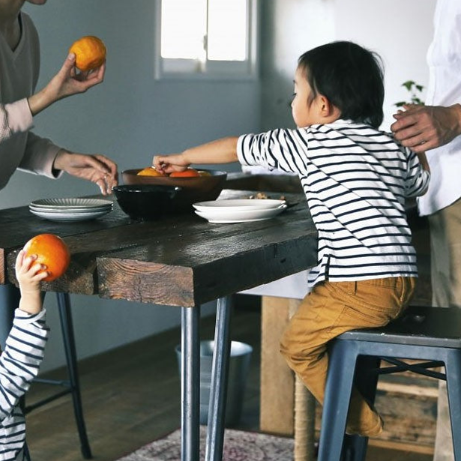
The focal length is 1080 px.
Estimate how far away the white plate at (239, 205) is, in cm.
241.2
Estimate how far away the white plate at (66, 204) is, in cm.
254.5
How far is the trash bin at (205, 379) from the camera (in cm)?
374.4
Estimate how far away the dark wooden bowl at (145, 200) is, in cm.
240.0
